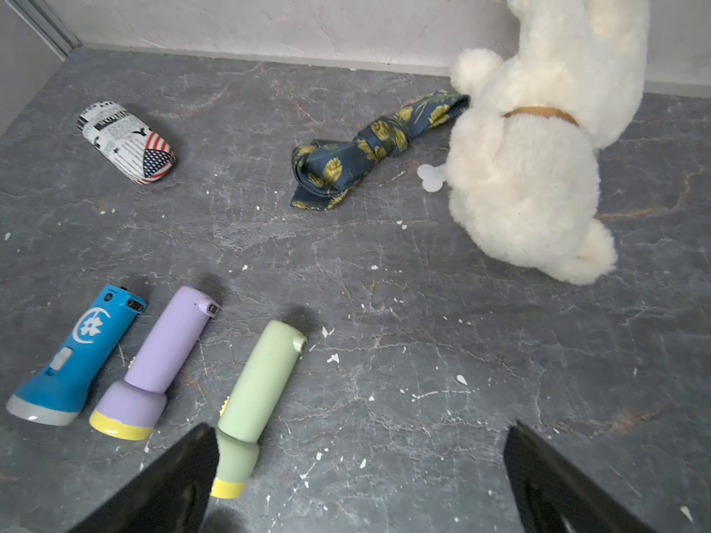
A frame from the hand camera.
Check which of the surface at (184, 425) and the surface at (161, 156) is farther from the camera. the surface at (161, 156)
In terms of distance from the camera, does the surface at (135, 47) exceed the surface at (313, 373)? (yes/no) yes
Would you say the surface at (157, 367) lies more than 11 cm from where the camera is? (yes/no) yes
Which has the lower depth value, the surface at (621, 415) or the surface at (307, 111)? the surface at (621, 415)
Distance of the surface at (135, 47) relative to the surface at (313, 373)? Round it. approx. 63 cm
